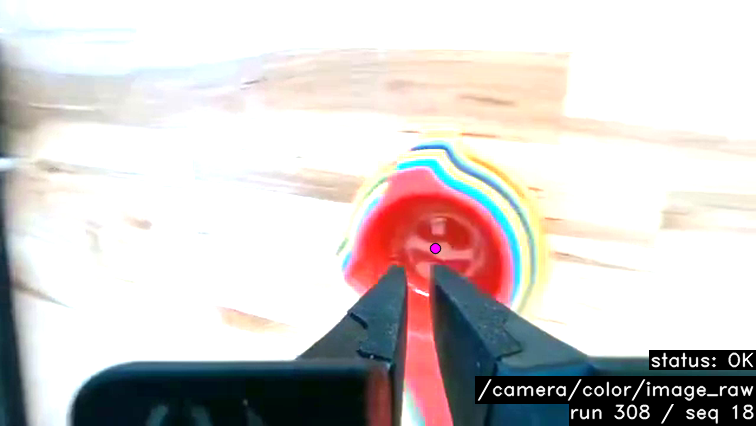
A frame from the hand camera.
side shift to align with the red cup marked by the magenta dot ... 0.01 m right
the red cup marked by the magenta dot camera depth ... 0.15 m
